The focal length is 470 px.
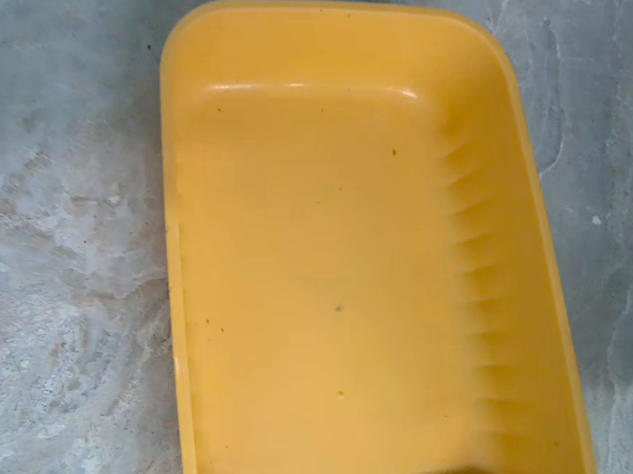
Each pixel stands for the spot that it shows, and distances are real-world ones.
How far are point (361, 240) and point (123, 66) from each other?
21.8 cm

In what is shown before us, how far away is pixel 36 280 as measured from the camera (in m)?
0.281

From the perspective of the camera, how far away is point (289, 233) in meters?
0.359

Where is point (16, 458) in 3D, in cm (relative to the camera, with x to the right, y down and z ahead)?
(-18.4, 13.0, 25.5)

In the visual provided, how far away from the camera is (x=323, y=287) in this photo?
36.0 centimetres

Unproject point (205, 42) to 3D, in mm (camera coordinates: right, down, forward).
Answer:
(-76, -124, 320)

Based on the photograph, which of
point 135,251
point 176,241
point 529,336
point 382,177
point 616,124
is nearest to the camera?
point 176,241

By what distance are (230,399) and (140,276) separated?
10.0 cm

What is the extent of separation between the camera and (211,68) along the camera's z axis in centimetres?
35.1

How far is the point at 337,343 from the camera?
1.166 feet

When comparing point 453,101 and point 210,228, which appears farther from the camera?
point 453,101

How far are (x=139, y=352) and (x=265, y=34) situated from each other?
22.4cm

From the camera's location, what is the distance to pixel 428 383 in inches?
14.85

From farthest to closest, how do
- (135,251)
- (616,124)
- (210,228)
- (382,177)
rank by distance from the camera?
(616,124) > (382,177) > (210,228) > (135,251)

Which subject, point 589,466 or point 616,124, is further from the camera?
point 616,124

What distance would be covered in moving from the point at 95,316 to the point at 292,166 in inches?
7.08

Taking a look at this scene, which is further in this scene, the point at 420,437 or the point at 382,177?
the point at 382,177

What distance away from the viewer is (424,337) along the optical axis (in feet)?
1.262

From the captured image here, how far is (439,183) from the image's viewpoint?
0.418m

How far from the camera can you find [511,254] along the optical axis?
0.374m

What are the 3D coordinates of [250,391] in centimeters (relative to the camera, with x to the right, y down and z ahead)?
(-4.6, 10.0, 32.3)

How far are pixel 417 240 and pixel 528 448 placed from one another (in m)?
0.150

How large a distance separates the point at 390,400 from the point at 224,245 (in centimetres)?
15.8
